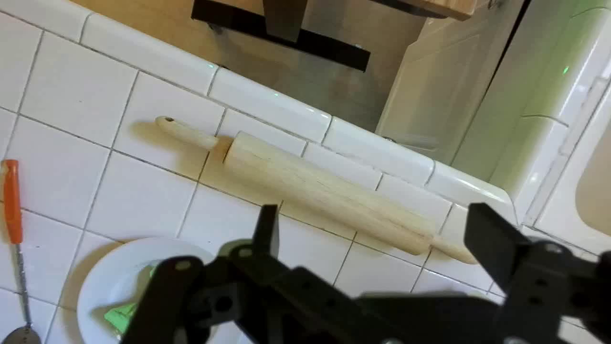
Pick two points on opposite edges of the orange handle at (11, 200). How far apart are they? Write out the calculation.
Physical span ≈ 10.5 cm
Endpoints: (9, 159), (14, 244)
Span in the image = √((14 - 9)² + (244 - 159)²) = 85 px
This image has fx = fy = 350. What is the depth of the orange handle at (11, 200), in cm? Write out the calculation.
Depth = focal length · physical span / span in the image = 350 · 10.5 / 85 = 43.2 cm
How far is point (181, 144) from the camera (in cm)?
44.8
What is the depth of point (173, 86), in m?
0.437
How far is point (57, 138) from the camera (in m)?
0.436
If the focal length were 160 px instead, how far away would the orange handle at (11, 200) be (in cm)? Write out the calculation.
Depth = focal length · physical span / span in the image = 160 · 10.5 / 85 = 19.8 cm
